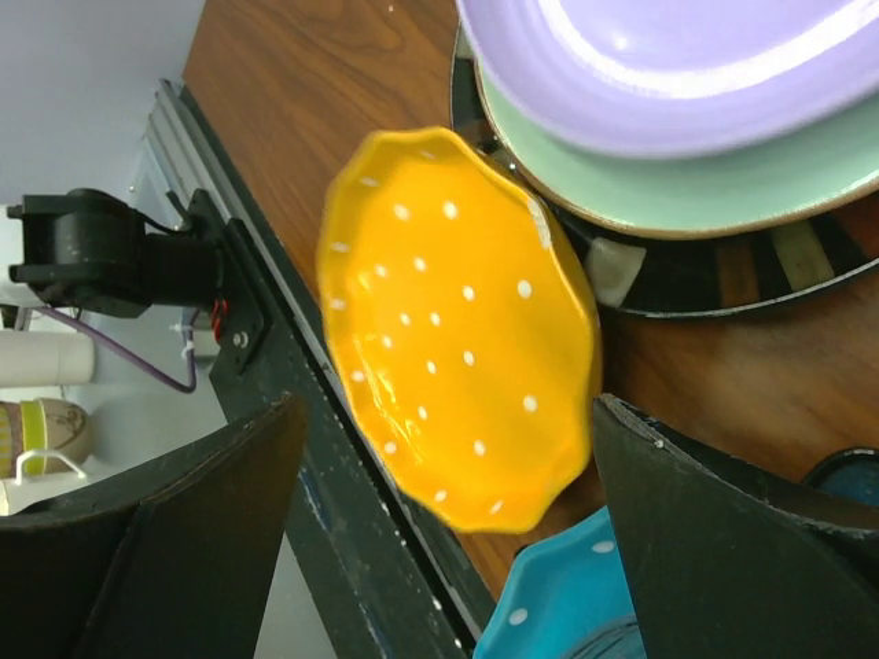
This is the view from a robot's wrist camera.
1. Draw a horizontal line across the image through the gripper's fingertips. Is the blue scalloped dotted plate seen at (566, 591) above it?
no
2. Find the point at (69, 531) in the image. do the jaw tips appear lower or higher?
higher
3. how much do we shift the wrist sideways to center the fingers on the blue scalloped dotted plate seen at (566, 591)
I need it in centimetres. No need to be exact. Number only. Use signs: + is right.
4
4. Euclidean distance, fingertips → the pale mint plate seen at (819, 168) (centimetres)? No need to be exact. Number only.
12
